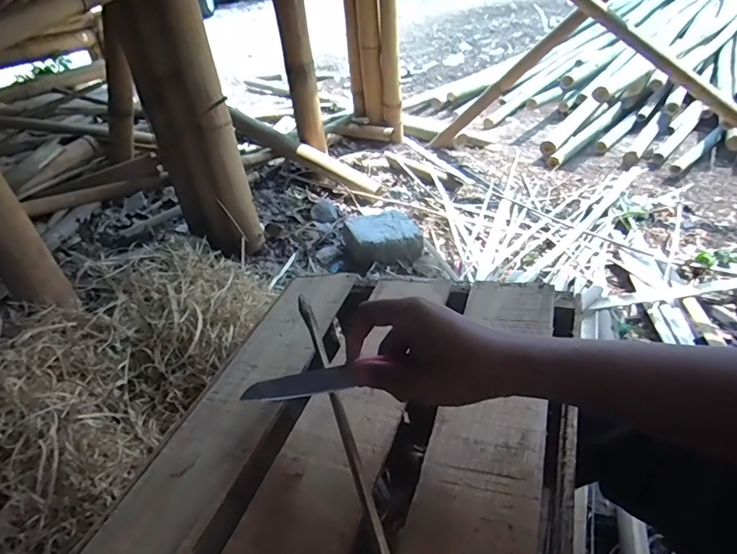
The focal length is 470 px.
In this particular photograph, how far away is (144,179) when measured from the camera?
4.449 feet

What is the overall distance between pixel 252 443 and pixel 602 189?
1610 mm

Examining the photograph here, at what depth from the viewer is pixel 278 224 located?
5.166 ft

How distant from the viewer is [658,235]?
4.677 ft

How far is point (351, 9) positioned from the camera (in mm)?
1912

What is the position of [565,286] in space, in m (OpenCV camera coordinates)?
(0.494, 0.024, 1.174)

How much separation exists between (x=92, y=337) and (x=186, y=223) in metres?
0.648

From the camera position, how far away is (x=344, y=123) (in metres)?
2.126

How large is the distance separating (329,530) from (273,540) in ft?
0.137

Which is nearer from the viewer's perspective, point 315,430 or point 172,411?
point 315,430

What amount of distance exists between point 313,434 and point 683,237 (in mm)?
1436

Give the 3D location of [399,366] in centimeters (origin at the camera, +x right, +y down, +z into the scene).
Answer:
(2.4, 6.9, 36.1)

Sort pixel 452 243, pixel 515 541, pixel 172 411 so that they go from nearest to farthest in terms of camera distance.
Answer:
pixel 515 541 → pixel 172 411 → pixel 452 243

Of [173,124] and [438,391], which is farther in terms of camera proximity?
[173,124]

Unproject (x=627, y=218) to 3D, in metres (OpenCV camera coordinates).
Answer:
(0.810, -0.183, 1.463)

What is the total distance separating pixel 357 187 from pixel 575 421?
1380mm

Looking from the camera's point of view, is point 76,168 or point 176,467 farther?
point 76,168

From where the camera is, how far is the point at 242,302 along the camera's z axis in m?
1.034

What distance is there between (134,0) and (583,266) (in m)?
1.271

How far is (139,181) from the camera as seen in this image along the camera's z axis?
1.351 metres

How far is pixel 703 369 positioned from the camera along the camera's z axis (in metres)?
0.324

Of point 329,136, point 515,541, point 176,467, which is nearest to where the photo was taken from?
point 515,541

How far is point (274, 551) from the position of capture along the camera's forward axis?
1.113ft
